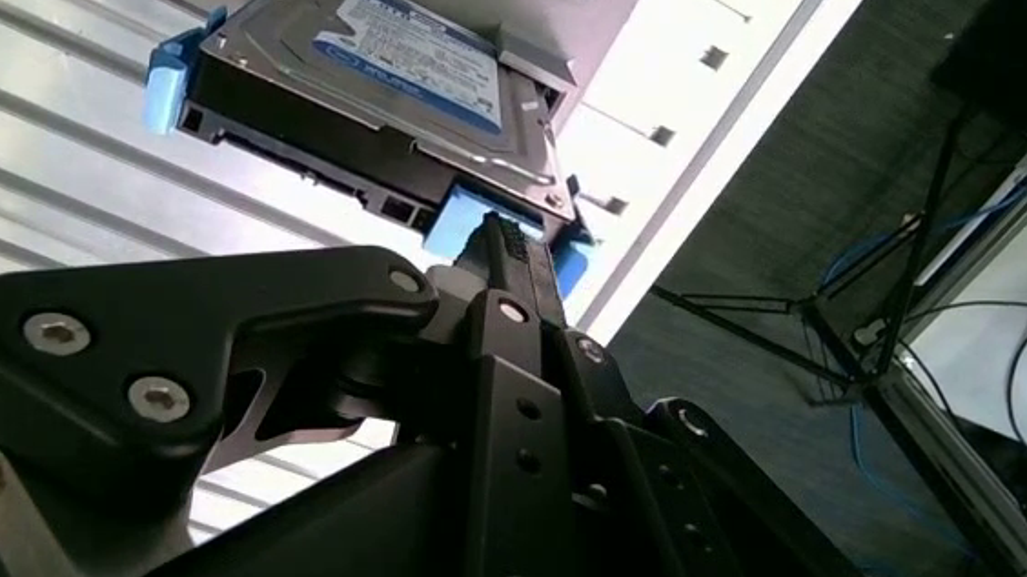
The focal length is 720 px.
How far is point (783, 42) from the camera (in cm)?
30.9
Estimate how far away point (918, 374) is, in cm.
125.0
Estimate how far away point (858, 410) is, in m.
1.48
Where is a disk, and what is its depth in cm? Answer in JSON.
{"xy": [401, 70], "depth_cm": 21.3}
